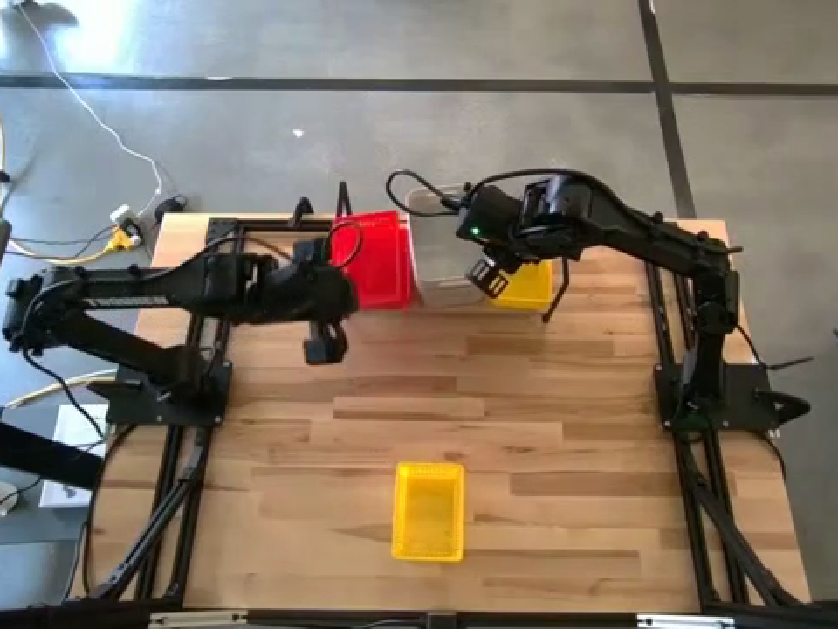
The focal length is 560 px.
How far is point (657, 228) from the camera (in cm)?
63.1
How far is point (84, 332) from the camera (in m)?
0.75
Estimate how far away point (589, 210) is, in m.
0.60
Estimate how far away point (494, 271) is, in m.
0.77
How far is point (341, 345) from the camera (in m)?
0.82
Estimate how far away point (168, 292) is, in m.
0.66
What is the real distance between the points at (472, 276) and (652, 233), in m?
0.24
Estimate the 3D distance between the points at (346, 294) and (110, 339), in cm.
34.9
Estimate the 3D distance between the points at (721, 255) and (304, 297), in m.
0.49
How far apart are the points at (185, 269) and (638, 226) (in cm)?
53.2
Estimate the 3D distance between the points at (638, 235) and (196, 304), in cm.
51.8
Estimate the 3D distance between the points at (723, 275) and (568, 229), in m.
0.20
